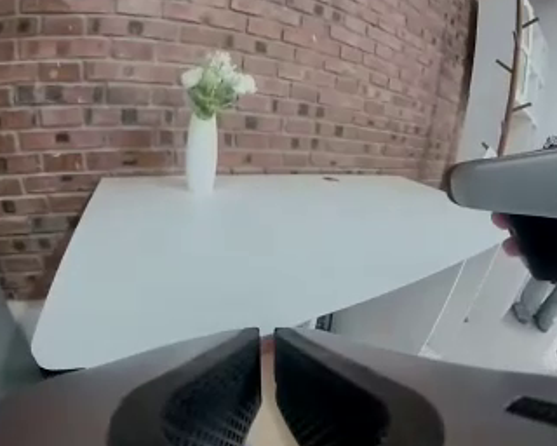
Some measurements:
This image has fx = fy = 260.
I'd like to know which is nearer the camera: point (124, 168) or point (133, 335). point (133, 335)
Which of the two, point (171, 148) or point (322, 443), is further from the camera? point (171, 148)
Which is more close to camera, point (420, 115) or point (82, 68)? point (82, 68)
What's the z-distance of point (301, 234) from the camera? 0.467 m
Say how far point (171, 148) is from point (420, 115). 1.153 m
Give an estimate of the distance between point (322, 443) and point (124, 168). 0.750 m
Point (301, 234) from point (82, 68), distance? 0.656 m
